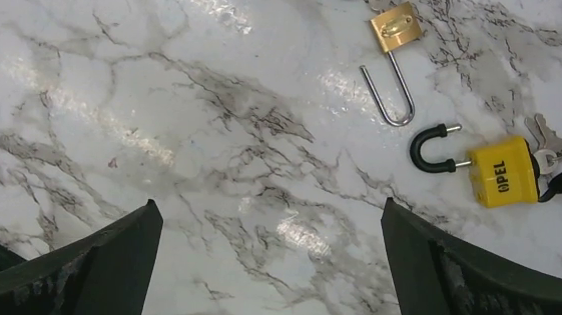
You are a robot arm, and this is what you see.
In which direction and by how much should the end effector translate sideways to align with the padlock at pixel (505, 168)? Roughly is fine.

right by 16 cm

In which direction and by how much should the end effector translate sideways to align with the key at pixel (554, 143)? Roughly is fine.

right by 21 cm

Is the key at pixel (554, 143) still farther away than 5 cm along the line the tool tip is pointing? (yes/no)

yes

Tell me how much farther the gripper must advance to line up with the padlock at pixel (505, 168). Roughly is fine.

9 cm

